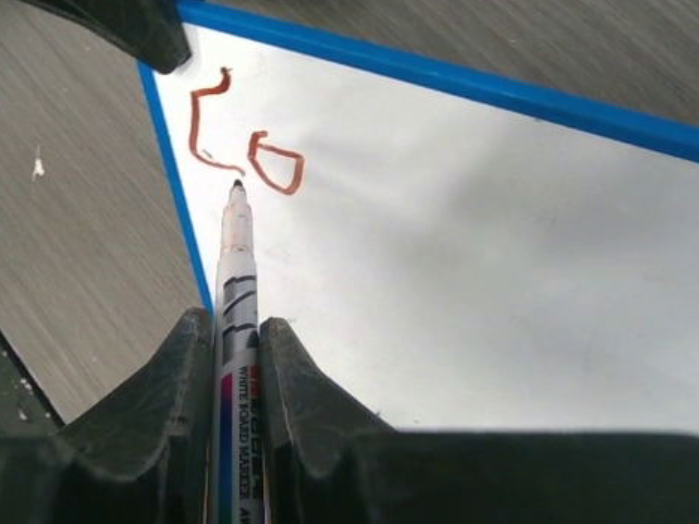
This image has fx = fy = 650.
From the viewpoint of this photo, point (141, 256) is 38.0cm away.
From the viewpoint of this photo, point (538, 416) is 23.1cm away.
From the viewpoint of this photo, point (113, 69) is 37.8cm away.
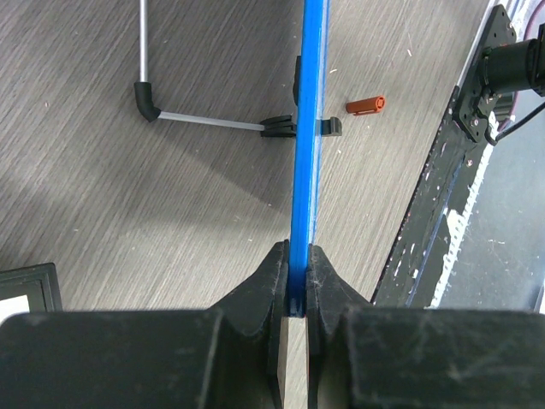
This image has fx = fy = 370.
From the viewpoint of this photo, point (233, 214) is 30.3cm away.
From the viewpoint of this photo, point (169, 206) is 27.5cm away.
From the viewpoint of this photo, point (262, 178) is 31.6cm away.
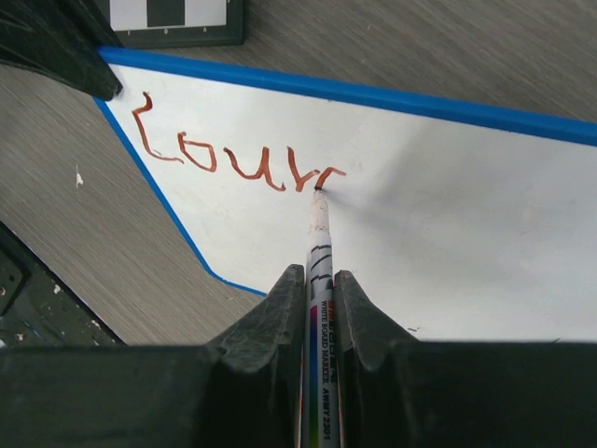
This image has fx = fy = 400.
From the viewpoint of this photo, point (505, 214) is 15.7cm away.
From the viewpoint of this photo, point (451, 63) is 28.8cm away.
From the viewpoint of this photo, point (327, 261) is 14.4cm away.
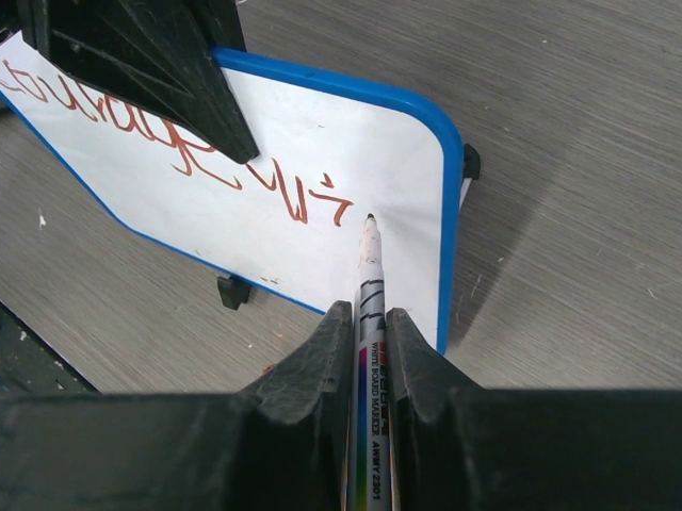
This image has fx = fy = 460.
From the viewpoint of this photo, point (223, 55) is 16.3cm away.
From the viewpoint of this photo, point (488, 345) is 31.2cm away.
From the viewpoint of this photo, point (659, 144) is 27.5cm away.
